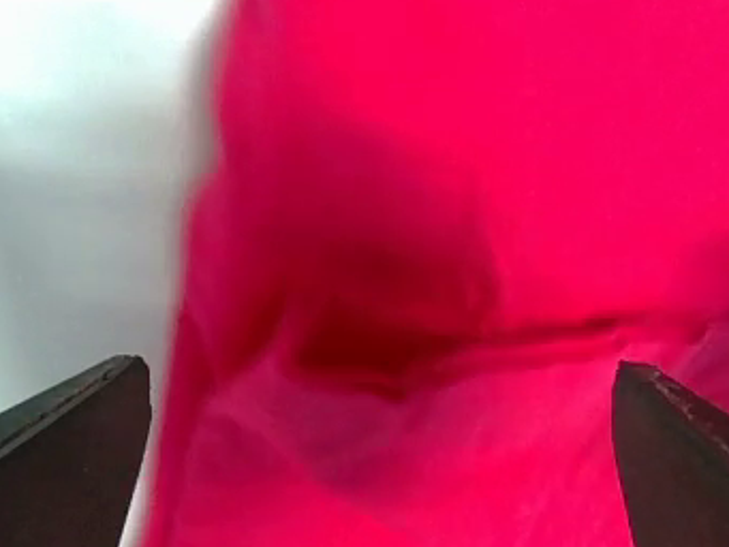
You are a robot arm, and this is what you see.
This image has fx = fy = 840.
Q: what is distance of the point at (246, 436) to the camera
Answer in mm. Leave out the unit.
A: 227
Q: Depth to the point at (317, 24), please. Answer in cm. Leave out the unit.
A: 19.9
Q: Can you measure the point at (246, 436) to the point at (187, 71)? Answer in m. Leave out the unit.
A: 0.096
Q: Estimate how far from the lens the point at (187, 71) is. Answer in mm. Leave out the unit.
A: 204
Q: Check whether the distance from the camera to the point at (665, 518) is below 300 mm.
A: yes
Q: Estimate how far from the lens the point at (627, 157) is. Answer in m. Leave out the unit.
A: 0.231
